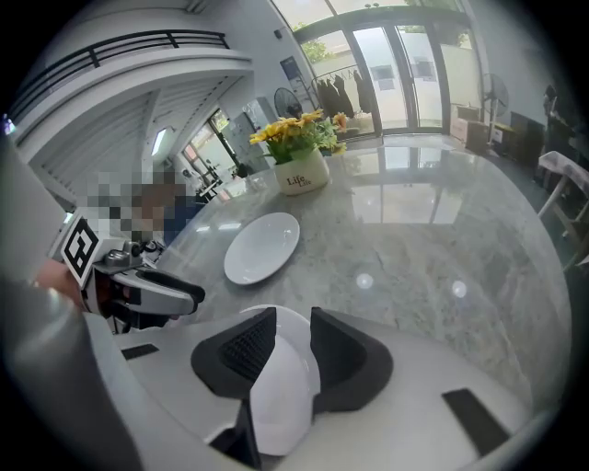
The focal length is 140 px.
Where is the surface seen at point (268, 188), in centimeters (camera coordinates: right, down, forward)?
(-8.8, -16.0, 42.6)

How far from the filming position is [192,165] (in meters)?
4.236

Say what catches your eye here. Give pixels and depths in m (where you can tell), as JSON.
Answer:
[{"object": "larger plate", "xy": [263, 246], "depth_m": 0.238}, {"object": "smaller plate", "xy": [275, 386]}]

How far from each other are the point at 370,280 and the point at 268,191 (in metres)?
0.367

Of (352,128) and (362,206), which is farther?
(352,128)

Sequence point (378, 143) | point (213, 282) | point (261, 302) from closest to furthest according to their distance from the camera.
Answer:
point (261, 302), point (213, 282), point (378, 143)

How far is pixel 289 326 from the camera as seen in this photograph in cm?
12.3

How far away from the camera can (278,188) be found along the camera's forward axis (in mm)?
392

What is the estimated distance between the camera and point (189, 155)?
3959 mm

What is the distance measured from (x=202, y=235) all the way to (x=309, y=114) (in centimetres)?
46.6

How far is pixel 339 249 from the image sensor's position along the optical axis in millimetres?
173

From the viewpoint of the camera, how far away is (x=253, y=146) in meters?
2.830

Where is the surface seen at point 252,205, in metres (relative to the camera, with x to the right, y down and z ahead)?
(-0.124, -0.093, 0.384)

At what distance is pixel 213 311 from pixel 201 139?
5.542 meters

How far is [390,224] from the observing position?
163mm

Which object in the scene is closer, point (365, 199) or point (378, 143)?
point (365, 199)

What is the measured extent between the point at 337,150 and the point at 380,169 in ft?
0.342

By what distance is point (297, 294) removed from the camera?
15.6 cm
